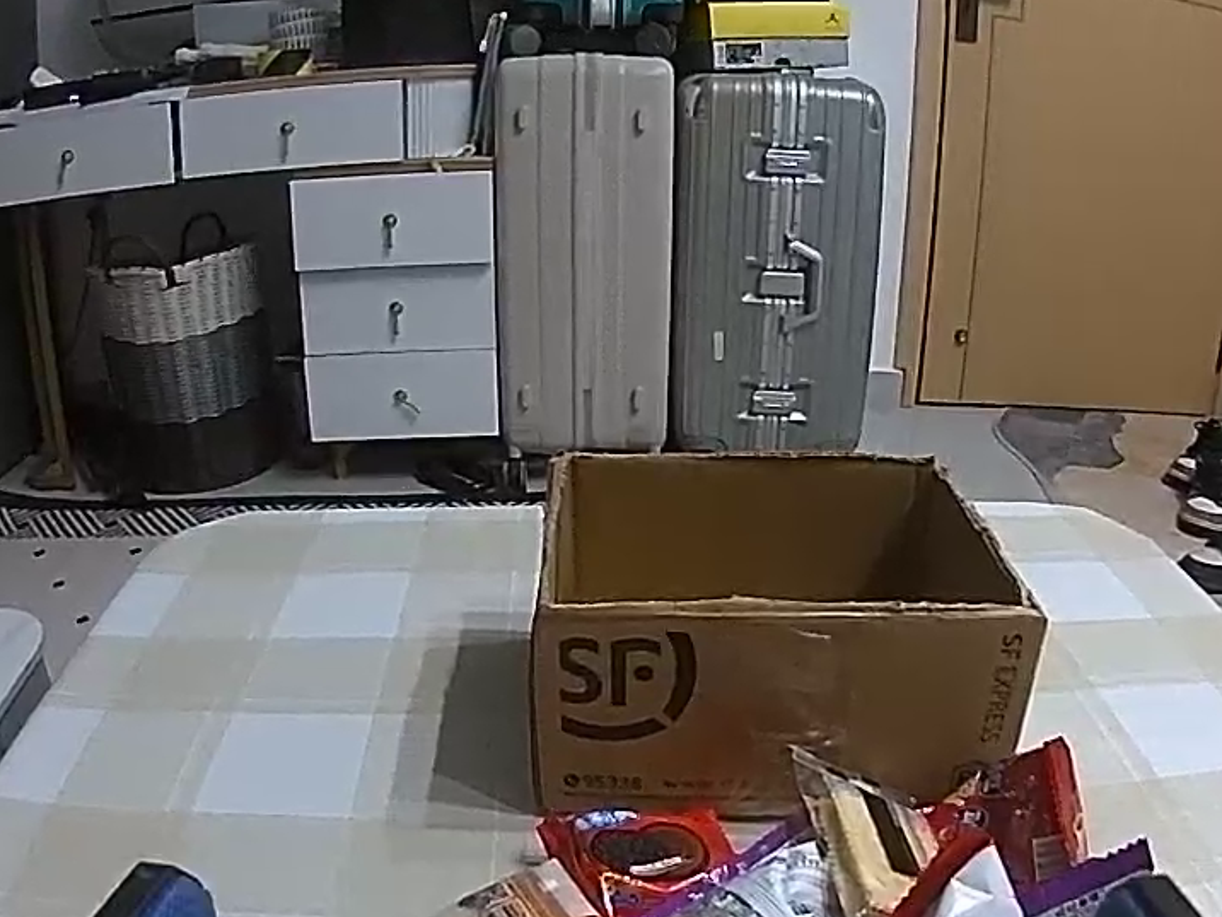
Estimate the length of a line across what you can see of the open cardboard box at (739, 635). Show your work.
Real size: about 20.5 cm
Edges: (531, 635), (1045, 635)
Size in pixels = 1045 - 531 = 514 px
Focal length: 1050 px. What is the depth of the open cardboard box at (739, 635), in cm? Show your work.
Depth = focal length * real size / size in pixels = 1050 * 20.5 / 514 = 41.9 cm
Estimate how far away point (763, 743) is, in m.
0.423
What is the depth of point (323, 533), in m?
0.692
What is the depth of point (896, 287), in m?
2.319
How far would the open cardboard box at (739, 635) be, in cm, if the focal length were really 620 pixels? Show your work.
Depth = focal length * real size / size in pixels = 620 * 20.5 / 514 = 24.7 cm
